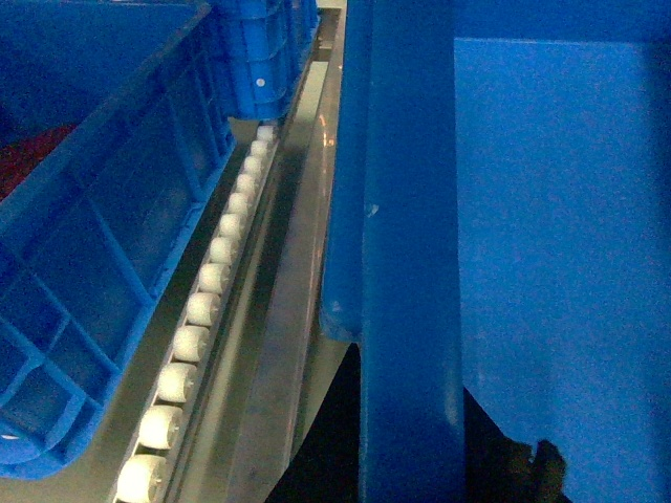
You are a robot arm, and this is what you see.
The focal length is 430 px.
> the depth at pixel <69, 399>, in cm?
27.2 cm
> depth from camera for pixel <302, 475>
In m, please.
0.060 m
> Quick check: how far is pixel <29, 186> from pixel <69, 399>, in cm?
13.9 cm
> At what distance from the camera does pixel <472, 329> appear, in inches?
8.8 in
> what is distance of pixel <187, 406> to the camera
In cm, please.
32.2 cm
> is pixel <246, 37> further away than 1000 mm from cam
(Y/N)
N
